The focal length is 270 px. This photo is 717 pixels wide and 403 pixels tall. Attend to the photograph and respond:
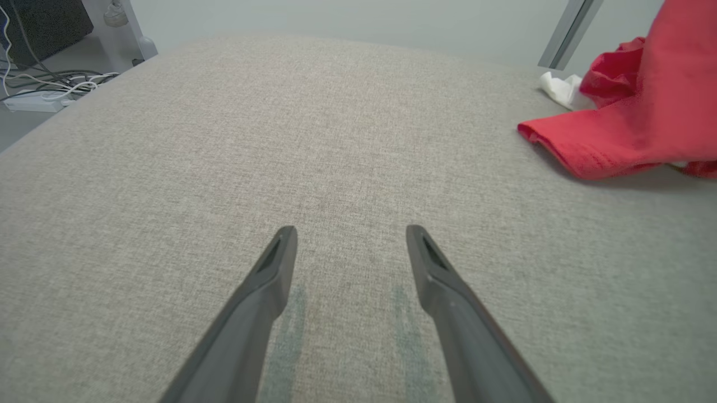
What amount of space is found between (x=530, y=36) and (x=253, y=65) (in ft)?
1.985

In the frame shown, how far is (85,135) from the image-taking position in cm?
19.4

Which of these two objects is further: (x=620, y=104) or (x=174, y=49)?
(x=174, y=49)

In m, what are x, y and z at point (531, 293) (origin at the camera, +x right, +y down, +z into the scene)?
(0.086, 0.039, 0.133)

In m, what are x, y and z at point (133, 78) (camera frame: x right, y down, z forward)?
(-0.224, -0.137, 0.263)

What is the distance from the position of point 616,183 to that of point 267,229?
232 mm

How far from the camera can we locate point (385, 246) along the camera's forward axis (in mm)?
144

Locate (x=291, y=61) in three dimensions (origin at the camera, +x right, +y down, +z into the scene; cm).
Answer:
(-7.1, -16.3, 28.6)

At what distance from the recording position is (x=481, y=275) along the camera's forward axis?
137mm

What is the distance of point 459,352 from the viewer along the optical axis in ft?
0.207

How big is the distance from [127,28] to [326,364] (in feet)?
6.102

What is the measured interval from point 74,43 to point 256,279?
5.832 ft

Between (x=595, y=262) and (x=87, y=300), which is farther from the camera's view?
(x=595, y=262)

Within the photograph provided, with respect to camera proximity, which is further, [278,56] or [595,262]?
[278,56]

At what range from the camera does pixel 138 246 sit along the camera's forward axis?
0.455ft

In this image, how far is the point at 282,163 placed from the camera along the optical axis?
0.581 ft

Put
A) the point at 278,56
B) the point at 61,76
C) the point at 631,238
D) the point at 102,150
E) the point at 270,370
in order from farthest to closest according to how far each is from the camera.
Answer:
the point at 61,76 → the point at 278,56 → the point at 102,150 → the point at 631,238 → the point at 270,370

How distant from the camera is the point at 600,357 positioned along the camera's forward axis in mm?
118

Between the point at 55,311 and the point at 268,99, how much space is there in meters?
0.190

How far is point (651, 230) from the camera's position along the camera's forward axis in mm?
159

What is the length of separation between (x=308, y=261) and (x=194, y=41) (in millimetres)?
375

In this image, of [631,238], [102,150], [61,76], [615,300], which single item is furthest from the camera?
[61,76]

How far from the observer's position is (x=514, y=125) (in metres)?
0.219
